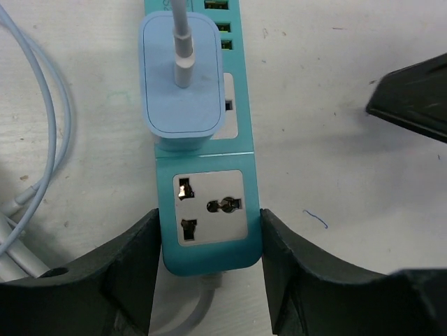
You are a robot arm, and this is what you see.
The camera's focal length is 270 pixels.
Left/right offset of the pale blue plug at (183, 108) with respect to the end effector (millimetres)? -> left: 8 mm
